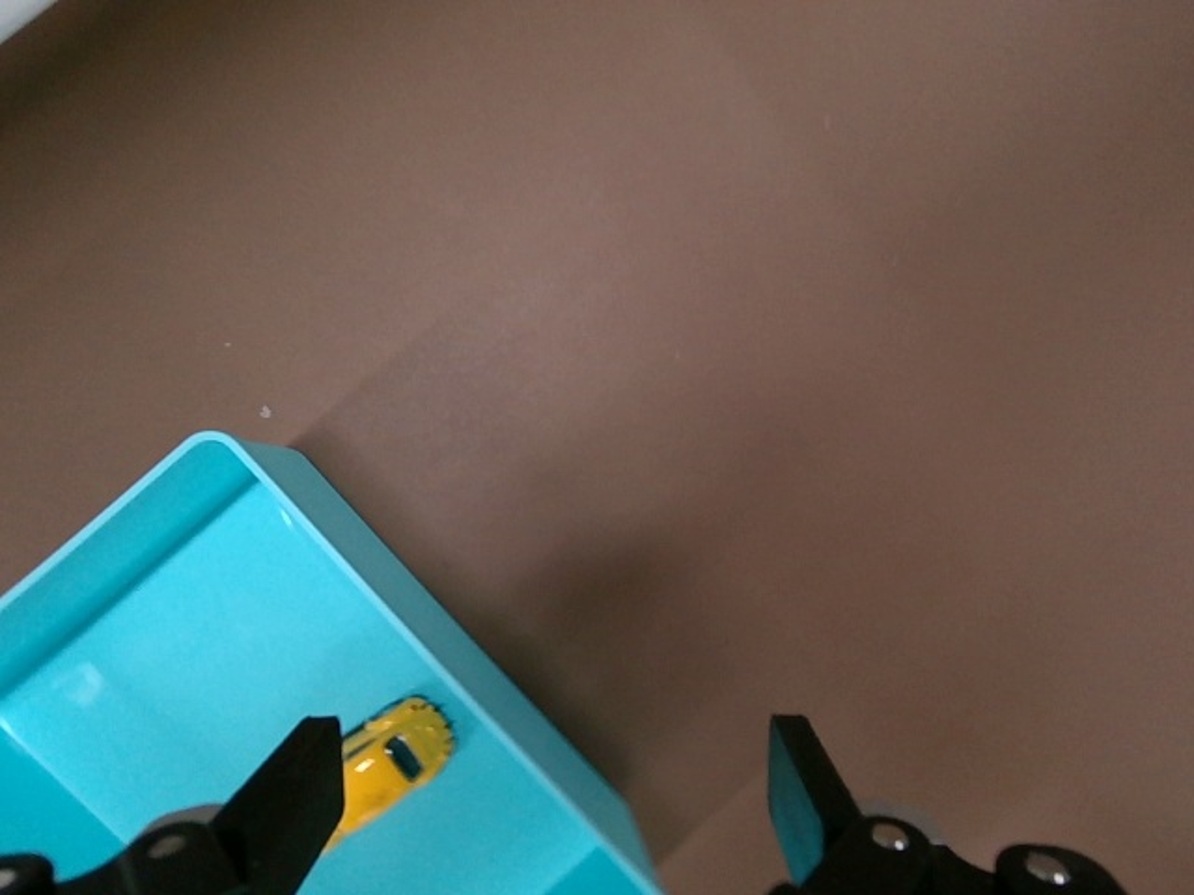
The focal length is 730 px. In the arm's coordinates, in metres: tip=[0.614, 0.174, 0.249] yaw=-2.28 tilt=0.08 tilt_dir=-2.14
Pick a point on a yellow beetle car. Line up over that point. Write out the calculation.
Yellow beetle car: at (400, 750)
Spot straight below the gripper: (550, 528)
Gap right in the image ≈ -0.085 m
Gap up in the image ≈ -0.113 m
Image right, in the arm's axes = (cos(yaw), sin(yaw)) = (cos(-2.28), sin(-2.28)) = (-0.651, -0.759)
Image up, in the arm's axes = (-sin(yaw), cos(yaw)) = (0.759, -0.651)
Move = gap right × image right + gap up × image up = -0.085 × (-0.651, -0.759) + (-0.113) × (0.759, -0.651) = (-0.030, 0.138) m
New position = tip + move = (0.614, 0.174) + (-0.030, 0.138) = (0.584, 0.312) m
Distance to move = √((-0.030)² + 0.138²) = 0.141 m
Lined up to begin with (within 0.02 m)? 0.141 ≥ 0.02, so no
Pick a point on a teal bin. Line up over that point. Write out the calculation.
Teal bin: at (230, 605)
Spot straight below the gripper: (550, 528)
Gap right in the image ≈ -0.180 m
Gap up in the image ≈ -0.036 m
Image right, in the arm's axes = (cos(yaw), sin(yaw)) = (cos(-2.28), sin(-2.28)) = (-0.651, -0.759)
Image up, in the arm's axes = (-sin(yaw), cos(yaw)) = (0.759, -0.651)
Move = gap right × image right + gap up × image up = -0.180 × (-0.651, -0.759) + (-0.036) × (0.759, -0.651) = (0.090, 0.160) m
New position = tip + move = (0.614, 0.174) + (0.090, 0.160) = (0.704, 0.334) m
Distance to move = √(0.090² + 0.160²) = 0.184 m
Lined up to begin with (within 0.02 m)? 0.184 ≥ 0.02, so no
